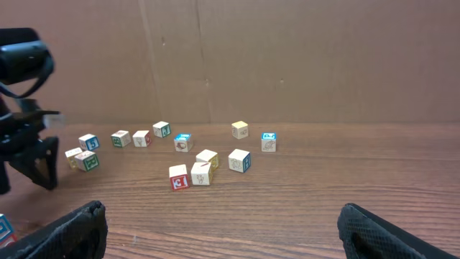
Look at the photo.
From this photo, how wide is the pale wooden cube at (240, 155)?
Roughly 41mm
From this photo, how wide is the white cube at (202, 173)?
Roughly 37mm
Distance between the white cube at (202, 173) and the hammer-print cube at (88, 140) please
Roughly 321mm
Please tell me the depth of the pale wooden cube at (240, 155) as seen from the camera.
Roughly 433mm
Ranking the white cube at (202, 173) and the hammer-print cube at (88, 140) by distance from the camera, which comes out farther?
The hammer-print cube
